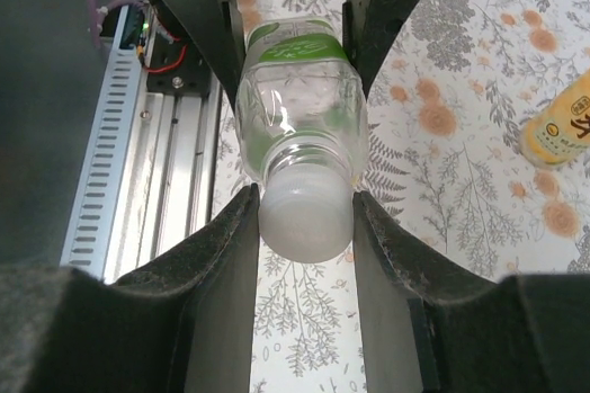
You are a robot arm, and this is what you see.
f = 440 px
**Quick check: is the bottle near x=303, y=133 more than 7cm wide?**
No.

**Up or down in the image: which way must the bottle move to reach the smooth white round cap near x=305, y=208?**
Down.

**If the robot picked up the smooth white round cap near x=305, y=208 and carried it to the green label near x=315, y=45, would that object end up farther from the camera or closer to it than where it started?**
Farther.

**Looking at the frame, which way is the green label from the smooth white round cap near x=305, y=208, up or down?**
Up.

